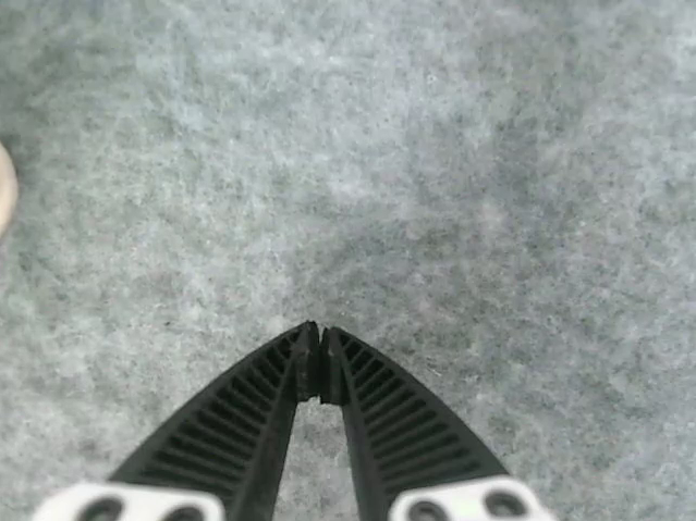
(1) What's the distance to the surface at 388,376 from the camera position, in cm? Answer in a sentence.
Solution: The surface at 388,376 appears at a camera distance of 10.9 cm.
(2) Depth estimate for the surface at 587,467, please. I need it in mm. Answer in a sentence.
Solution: The estimated depth of the surface at 587,467 from the camera is 148 mm.
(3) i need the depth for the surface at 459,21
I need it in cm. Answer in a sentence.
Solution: Relative to the camera, the surface at 459,21 sits at a depth of 13.3 cm.
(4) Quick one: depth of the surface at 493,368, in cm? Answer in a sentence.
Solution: The camera sees the surface at 493,368 at a depth of 14.4 cm.
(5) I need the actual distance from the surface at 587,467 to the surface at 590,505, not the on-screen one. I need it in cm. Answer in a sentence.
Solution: The real-world distance between the surface at 587,467 and the surface at 590,505 is approximately 1.2 cm.
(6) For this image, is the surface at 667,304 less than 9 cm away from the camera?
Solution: No
